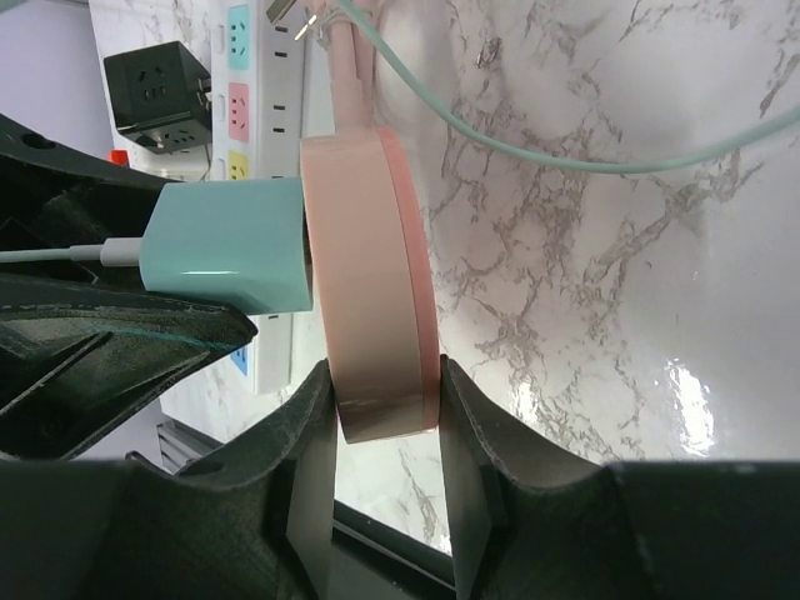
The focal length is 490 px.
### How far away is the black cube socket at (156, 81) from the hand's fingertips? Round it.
Around 32 centimetres to the black cube socket at (156, 81).

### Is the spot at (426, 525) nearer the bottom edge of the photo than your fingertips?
Yes.

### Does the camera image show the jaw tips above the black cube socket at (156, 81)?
No.

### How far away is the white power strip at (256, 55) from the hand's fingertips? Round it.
Around 22 centimetres to the white power strip at (256, 55).

